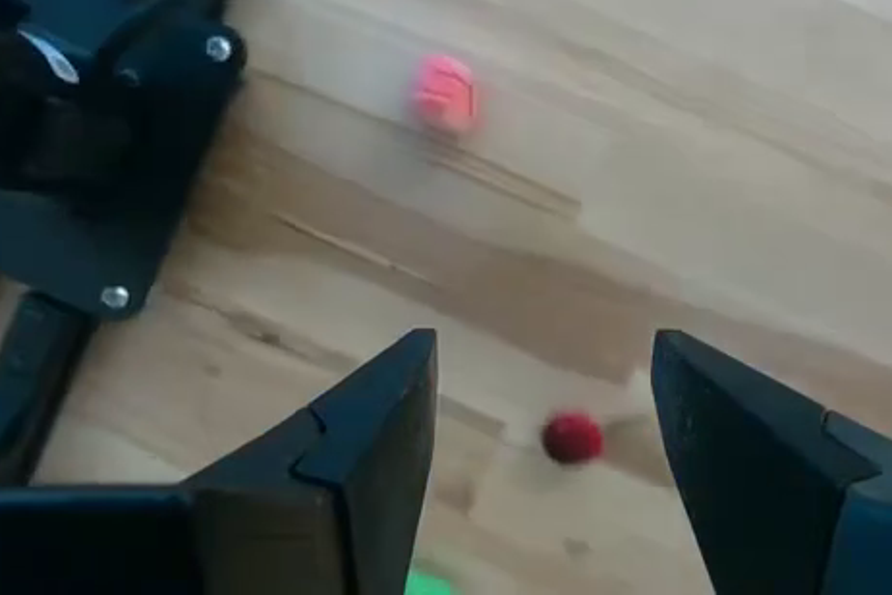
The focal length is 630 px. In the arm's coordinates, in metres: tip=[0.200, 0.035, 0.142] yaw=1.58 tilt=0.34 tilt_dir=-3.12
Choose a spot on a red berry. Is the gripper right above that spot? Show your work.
Red berry: at (572, 437)
Where the gripper would land: (526, 292)
Gap right in the image ≈ 0.019 m
Gap up in the image ≈ -0.061 m
Image right, in the arm's axes = (cos(yaw), sin(yaw)) = (cos(1.58), sin(1.58)) = (-0.009, 1.000)
Image up, in the arm's axes = (-sin(yaw), cos(yaw)) = (-1.000, -0.009)
Move = gap right × image right + gap up × image up = 0.019 × (-0.009, 1.000) + (-0.061) × (-1.000, -0.009) = (0.061, 0.020) m
New position = tip + move = (0.200, 0.035) + (0.061, 0.020) = (0.261, 0.055) m
Distance to move = √(0.061² + 0.020²) = 0.064 m
Lined up (within 0.02 m)? 0.064 ≥ 0.02, so no
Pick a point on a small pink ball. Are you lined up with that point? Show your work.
Small pink ball: at (445, 89)
Where the gripper would land: (526, 292)
Gap right in the image ≈ -0.035 m
Gap up in the image ≈ 0.090 m
Image right, in the arm's axes = (cos(yaw), sin(yaw)) = (cos(1.58), sin(1.58)) = (-0.009, 1.000)
Image up, in the arm's axes = (-sin(yaw), cos(yaw)) = (-1.000, -0.009)
Move = gap right × image right + gap up × image up = -0.035 × (-0.009, 1.000) + 0.090 × (-1.000, -0.009) = (-0.090, -0.036) m
New position = tip + move = (0.200, 0.035) + (-0.090, -0.036) = (0.110, -0.001) m
Distance to move = √((-0.090)² + (-0.036)²) = 0.097 m
Lined up (within 0.02 m)? 0.097 ≥ 0.02, so no
